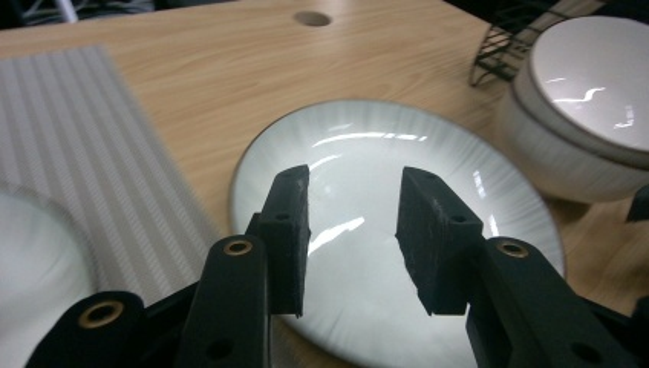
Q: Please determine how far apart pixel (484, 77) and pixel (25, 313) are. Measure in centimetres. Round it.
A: 43 cm
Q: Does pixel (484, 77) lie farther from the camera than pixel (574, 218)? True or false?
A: True
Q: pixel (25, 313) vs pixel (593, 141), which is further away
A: Pixel (593, 141)
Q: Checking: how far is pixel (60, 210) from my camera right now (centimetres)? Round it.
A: 20 cm
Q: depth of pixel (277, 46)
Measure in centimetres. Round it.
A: 37 cm
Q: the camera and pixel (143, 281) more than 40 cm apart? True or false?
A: False
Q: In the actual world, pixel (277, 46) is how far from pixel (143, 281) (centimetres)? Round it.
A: 29 cm
